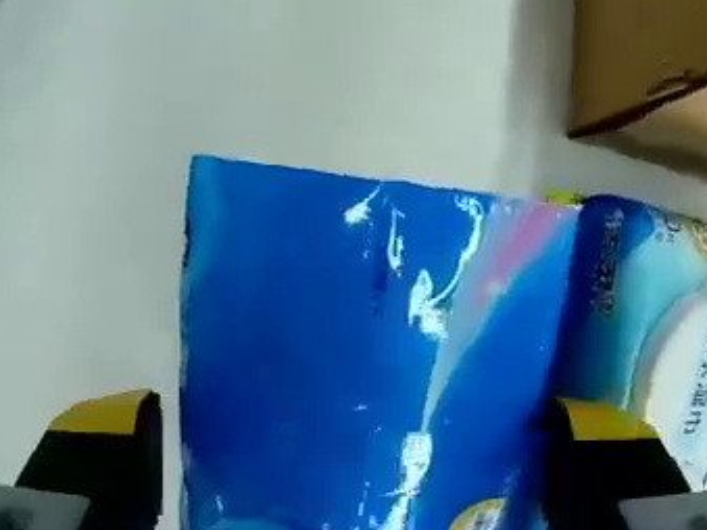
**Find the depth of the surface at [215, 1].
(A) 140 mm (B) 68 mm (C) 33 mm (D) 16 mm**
(A)

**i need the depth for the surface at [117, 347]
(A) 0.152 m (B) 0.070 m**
(A)

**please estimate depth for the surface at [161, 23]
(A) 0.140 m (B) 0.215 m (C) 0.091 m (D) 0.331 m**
(A)

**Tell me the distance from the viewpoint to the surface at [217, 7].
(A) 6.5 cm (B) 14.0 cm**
(B)

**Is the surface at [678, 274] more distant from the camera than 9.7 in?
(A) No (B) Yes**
(A)

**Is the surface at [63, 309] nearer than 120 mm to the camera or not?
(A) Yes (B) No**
(B)

